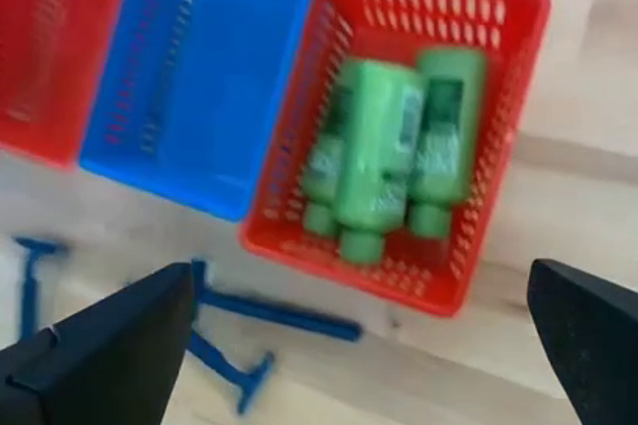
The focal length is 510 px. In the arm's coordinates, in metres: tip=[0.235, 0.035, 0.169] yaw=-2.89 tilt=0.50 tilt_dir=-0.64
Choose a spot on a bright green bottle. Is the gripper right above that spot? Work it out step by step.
Bright green bottle: pixel (319, 182)
Where the gripper would land: (451, 246)
Offset right in the picture ≈ -0.068 m
Offset up in the picture ≈ 0.034 m
Picture right, in the arm's axes = (cos(yaw), sin(yaw)) = (cos(-2.89), sin(-2.89)) = (-0.969, -0.249)
Picture up, in the arm's axes = (-sin(yaw), cos(yaw)) = (0.249, -0.969)
Move = offset right * picture right + offset up * picture up = -0.068 * (-0.969, -0.249) + 0.034 * (0.249, -0.969) = (0.074, -0.016) m
Target = tip + move = (0.235, 0.035) + (0.074, -0.016) = (0.309, 0.019) m
Distance to move = sqrt(0.074^2 + (-0.016)^2) = 0.076 m
Lined up (within 0.02 m)? 0.076 >= 0.02, so no
